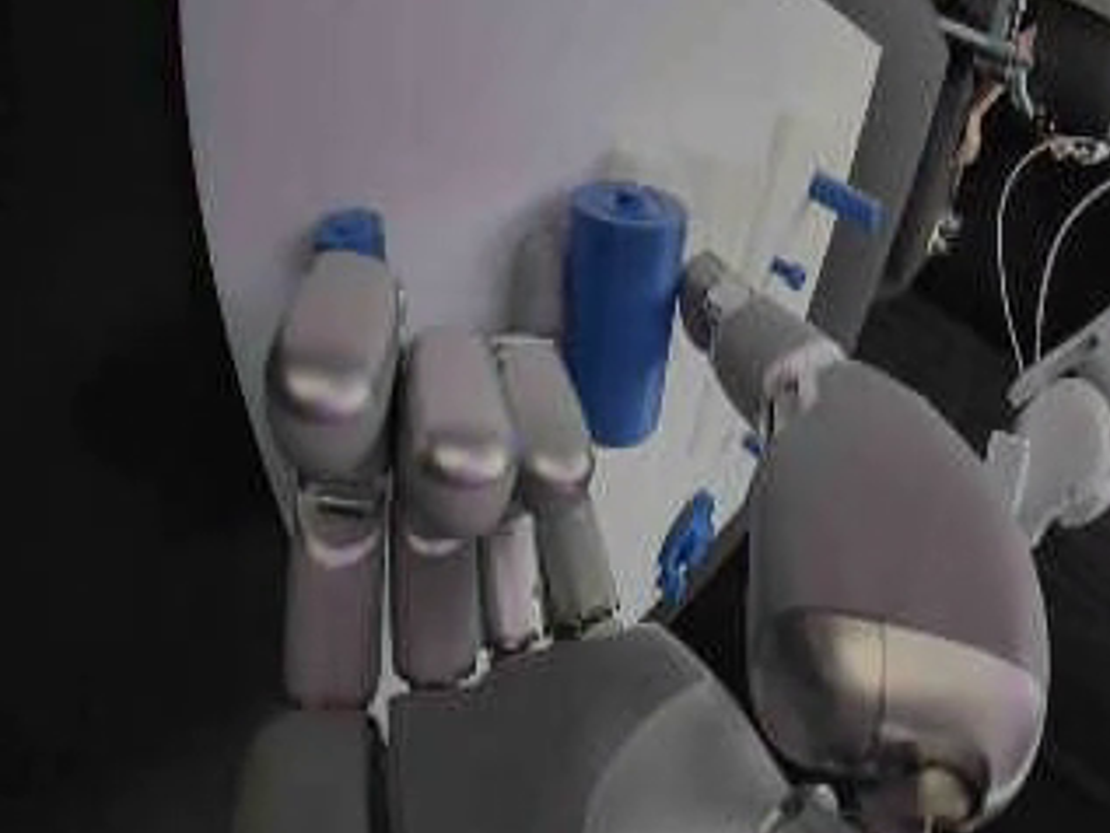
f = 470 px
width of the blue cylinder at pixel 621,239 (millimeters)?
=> Best guess: 31 millimeters.
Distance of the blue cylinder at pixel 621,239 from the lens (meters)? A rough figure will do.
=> It's about 0.13 meters away.
